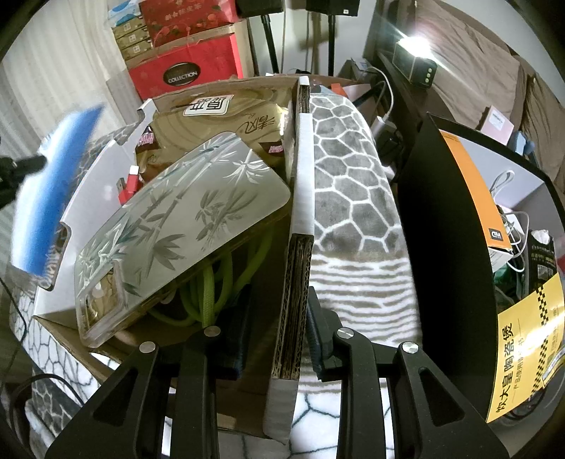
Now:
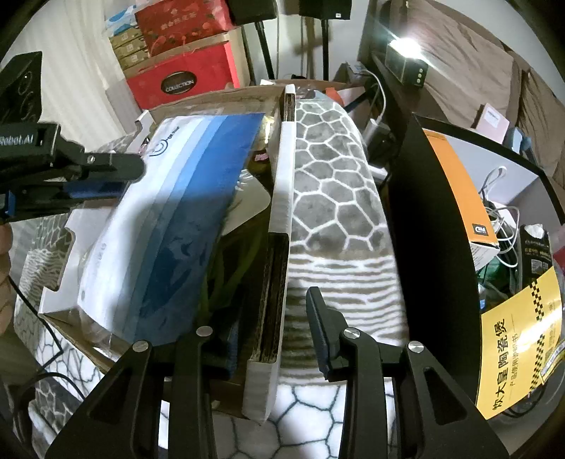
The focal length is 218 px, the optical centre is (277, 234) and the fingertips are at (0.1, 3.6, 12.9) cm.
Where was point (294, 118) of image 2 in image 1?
[309, 111]
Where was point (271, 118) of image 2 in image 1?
[285, 109]
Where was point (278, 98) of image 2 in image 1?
[290, 90]
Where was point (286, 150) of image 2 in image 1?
[305, 144]
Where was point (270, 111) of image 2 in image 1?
[283, 102]
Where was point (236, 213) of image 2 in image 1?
[250, 209]
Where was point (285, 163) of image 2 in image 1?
[306, 157]
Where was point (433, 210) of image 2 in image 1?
[448, 213]
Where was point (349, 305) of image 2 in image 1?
[364, 309]
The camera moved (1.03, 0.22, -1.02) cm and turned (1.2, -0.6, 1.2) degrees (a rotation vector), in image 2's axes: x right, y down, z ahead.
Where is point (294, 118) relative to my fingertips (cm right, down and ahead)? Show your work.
Match in image 1: (309, 111)
Lens distortion: too large to triangulate
Depth by eye ≈ 14.3 cm
Right of the camera ≈ 1.3 cm
Down from the camera ≈ -8.5 cm
From the fingertips = (right, down, depth) - fingertips = (1.3, -8.5, 14.3) - (0.1, 3.6, 12.9) = (1.2, -12.1, 1.4) cm
Would closing now pinch that exact spot? no
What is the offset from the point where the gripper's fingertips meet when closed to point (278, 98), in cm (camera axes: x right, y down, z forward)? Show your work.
Match in image 1: (290, 90)
Lens distortion: too large to triangulate
Depth by eye ≈ 17.8 cm
Right of the camera ≈ 0.1 cm
Down from the camera ≈ -12.9 cm
From the fingertips = (right, down, depth) - fingertips = (0.1, -12.9, 17.8) - (0.1, 3.6, 12.9) = (0.0, -16.5, 4.9) cm
Would closing now pinch that exact spot? no
